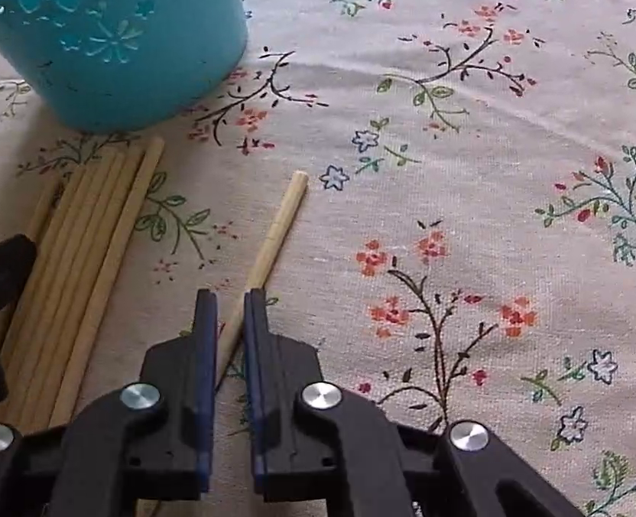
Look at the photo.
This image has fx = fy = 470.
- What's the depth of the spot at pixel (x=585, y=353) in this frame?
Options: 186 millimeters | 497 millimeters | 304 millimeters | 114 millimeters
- 114 millimeters
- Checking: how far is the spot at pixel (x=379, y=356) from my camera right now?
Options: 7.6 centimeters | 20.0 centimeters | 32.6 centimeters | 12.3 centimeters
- 12.3 centimeters
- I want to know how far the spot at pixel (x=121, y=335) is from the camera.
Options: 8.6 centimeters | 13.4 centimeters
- 13.4 centimeters
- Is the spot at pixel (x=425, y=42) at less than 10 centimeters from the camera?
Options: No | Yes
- No
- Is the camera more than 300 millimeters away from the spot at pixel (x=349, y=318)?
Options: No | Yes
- No
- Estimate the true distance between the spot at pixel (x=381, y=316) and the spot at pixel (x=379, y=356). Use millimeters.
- 11 millimeters
